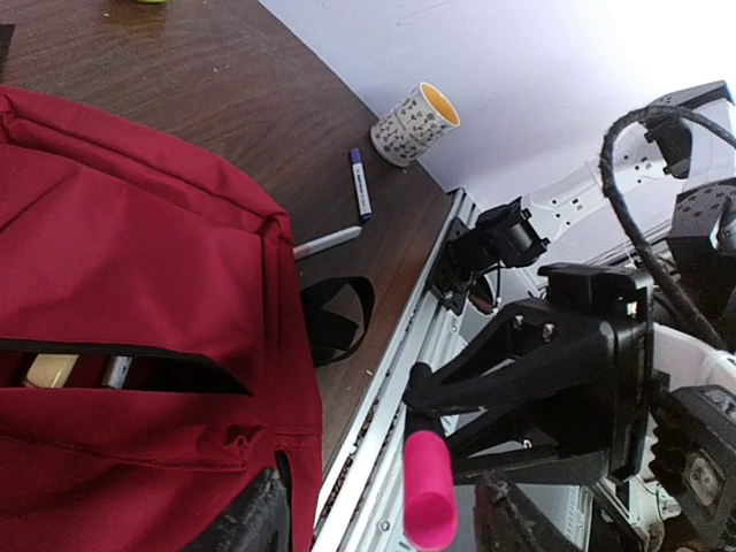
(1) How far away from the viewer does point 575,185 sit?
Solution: around 431 millimeters
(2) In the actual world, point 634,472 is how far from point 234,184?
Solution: around 333 millimeters
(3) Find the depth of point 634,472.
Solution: around 139 millimeters
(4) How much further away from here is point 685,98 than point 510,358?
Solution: around 135 millimeters
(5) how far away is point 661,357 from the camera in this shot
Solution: around 126 millimeters
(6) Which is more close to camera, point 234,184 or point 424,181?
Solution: point 234,184
